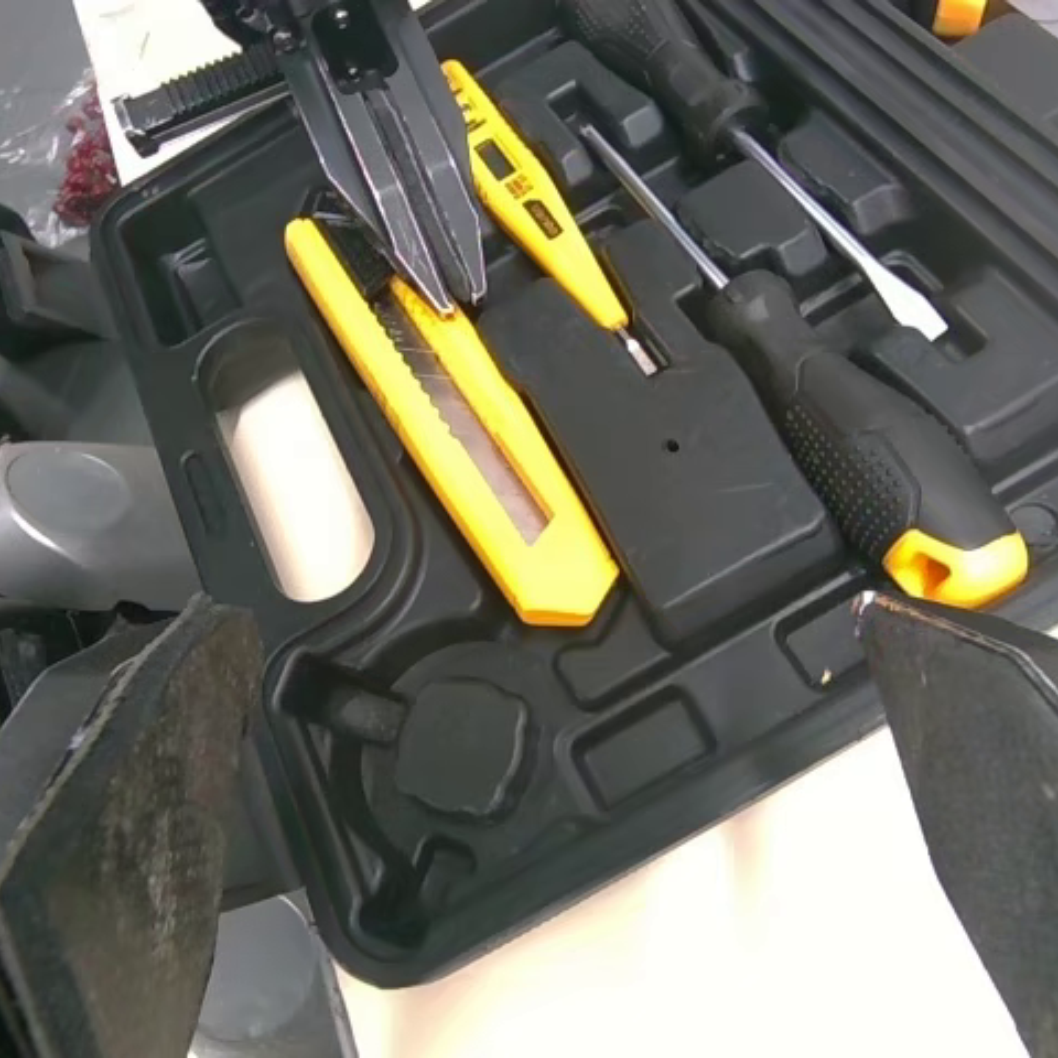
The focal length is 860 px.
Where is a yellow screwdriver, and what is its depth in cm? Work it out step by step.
Pixel: (516, 188)
Endpoints: (514, 241), (566, 207)
Size in the image = √((566 − 514)² + (241 − 207)²) = 62 px
Actual size ≈ 1.6 cm
Depth = focal length × actual size ÷ size in the image = 860 × 1.6 ÷ 62 = 22.2 cm
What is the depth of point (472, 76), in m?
0.254
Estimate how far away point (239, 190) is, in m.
0.253
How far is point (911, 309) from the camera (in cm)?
17.6
